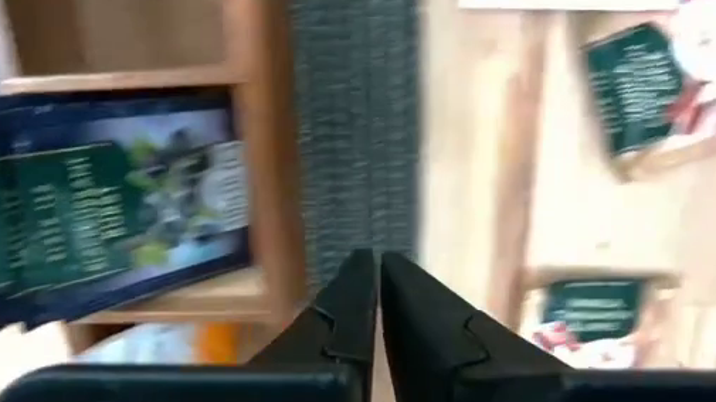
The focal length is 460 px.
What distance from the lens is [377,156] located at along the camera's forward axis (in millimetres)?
180

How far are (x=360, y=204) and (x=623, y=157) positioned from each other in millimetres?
102

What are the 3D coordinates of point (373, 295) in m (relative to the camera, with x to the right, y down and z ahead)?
(0.003, 0.017, 0.081)

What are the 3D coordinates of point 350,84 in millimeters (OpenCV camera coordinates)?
(-3, -44, 171)

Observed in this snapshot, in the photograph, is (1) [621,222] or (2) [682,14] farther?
(1) [621,222]

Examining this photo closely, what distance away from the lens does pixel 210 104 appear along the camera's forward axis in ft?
0.473

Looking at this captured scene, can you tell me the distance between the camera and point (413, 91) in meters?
0.171

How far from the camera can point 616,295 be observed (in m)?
0.196

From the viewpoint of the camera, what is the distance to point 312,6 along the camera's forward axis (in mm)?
161

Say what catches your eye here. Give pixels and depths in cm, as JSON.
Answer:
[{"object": "dark green sachet", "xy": [98, 205], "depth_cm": 13.1}]

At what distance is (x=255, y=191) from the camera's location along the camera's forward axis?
134 millimetres

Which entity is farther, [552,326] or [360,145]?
[552,326]

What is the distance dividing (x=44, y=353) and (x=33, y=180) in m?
0.139

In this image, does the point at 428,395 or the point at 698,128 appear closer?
the point at 428,395

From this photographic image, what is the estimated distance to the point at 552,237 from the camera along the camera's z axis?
0.190 m

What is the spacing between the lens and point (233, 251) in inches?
6.22

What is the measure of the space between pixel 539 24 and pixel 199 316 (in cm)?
15.4
